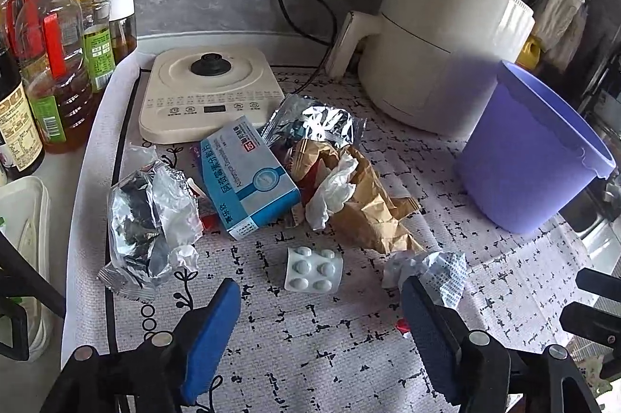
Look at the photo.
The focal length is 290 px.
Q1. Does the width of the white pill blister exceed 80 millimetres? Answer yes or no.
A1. no

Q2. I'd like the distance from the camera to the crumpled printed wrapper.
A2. 184 millimetres from the camera.

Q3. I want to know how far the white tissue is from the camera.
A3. It's roughly 224 millimetres from the lens.

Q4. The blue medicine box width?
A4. It's about 63 millimetres across.

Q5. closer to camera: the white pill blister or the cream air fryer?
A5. Going with the white pill blister.

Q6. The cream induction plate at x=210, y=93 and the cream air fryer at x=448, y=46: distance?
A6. Roughly 298 millimetres.

